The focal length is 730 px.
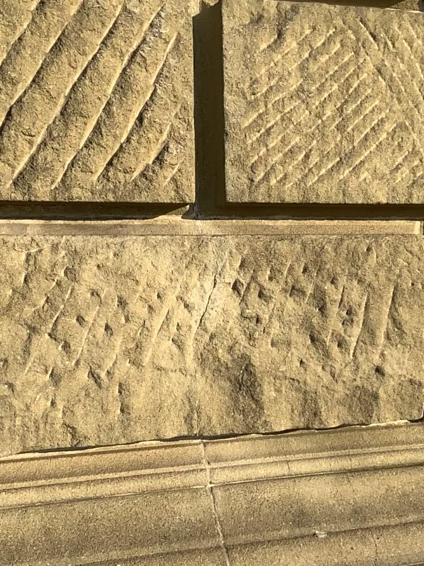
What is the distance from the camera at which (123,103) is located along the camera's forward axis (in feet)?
4.93

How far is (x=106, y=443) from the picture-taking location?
154 cm

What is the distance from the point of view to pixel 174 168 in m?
1.54

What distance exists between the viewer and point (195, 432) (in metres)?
1.60

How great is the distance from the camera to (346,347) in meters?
1.66

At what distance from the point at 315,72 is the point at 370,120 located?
168 mm

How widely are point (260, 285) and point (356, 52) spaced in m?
0.57

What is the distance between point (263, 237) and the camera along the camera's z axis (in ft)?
5.28

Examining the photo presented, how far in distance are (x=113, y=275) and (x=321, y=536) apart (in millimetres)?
719

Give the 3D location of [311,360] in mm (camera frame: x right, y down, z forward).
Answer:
(225, 176, 1636)

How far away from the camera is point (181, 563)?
1470 millimetres

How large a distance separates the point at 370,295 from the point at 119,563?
2.61 ft

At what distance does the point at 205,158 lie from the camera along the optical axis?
5.10 ft

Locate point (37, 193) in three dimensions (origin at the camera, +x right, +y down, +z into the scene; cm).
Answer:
(-35, -18, 147)

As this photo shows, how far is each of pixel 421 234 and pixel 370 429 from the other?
50 cm

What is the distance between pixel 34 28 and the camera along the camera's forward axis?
4.76 feet

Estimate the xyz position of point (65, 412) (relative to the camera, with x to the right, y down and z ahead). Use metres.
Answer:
(-0.30, 0.27, 1.50)

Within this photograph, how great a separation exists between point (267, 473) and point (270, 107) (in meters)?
0.82
